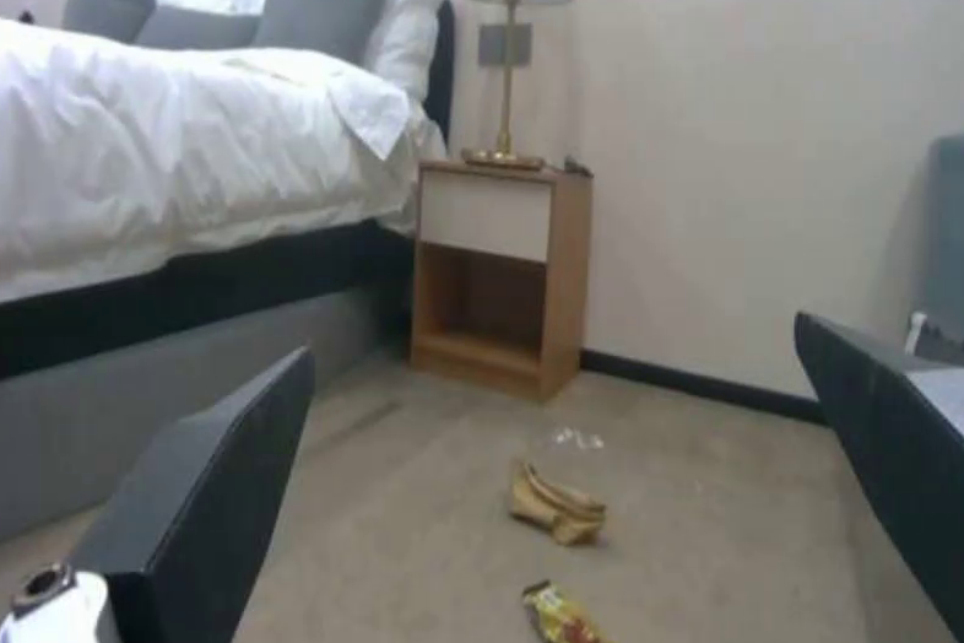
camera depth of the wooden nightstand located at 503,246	153.1cm
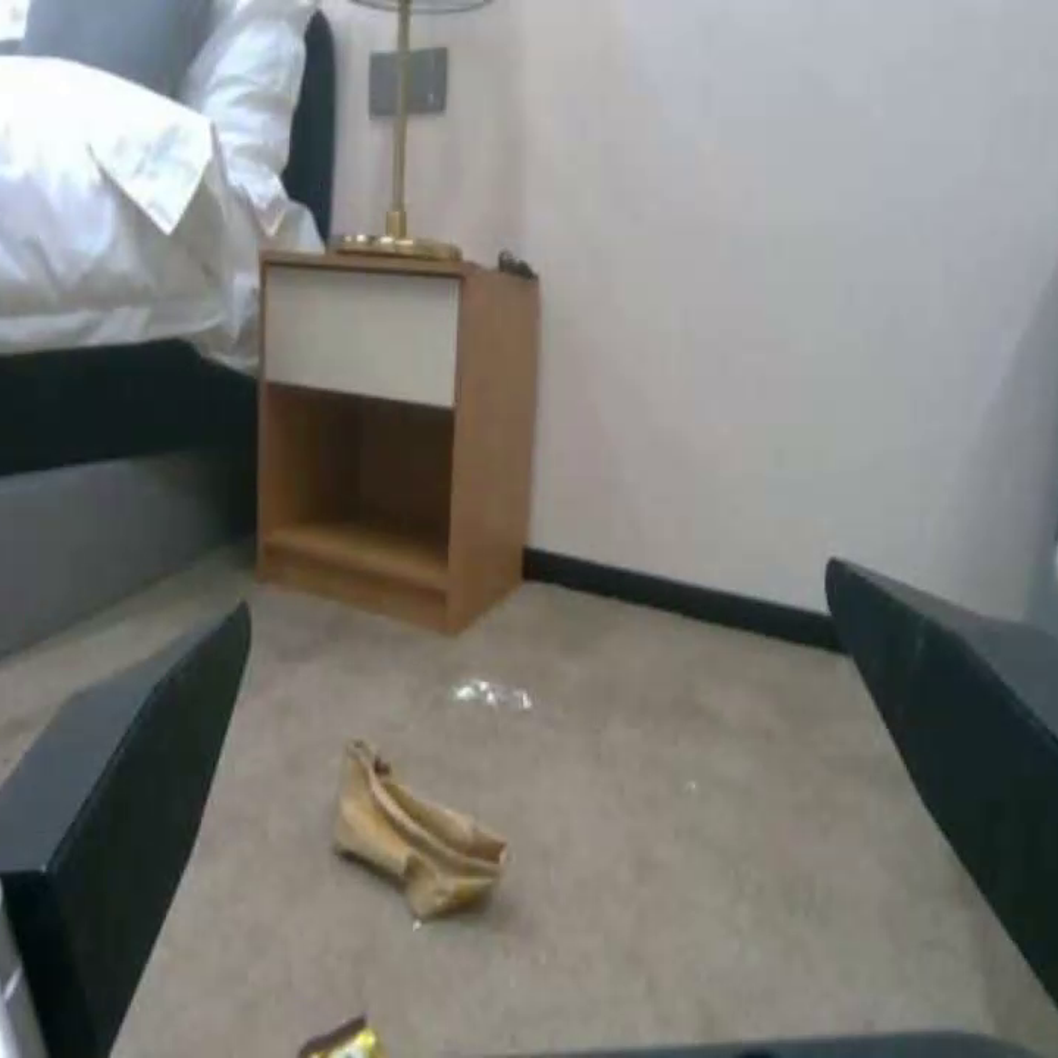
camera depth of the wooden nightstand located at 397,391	113.6cm
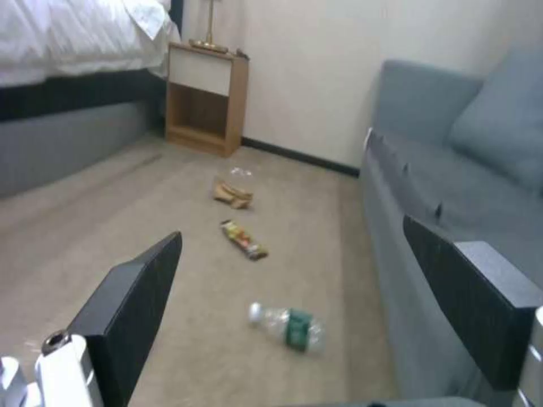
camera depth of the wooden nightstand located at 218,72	153.7cm
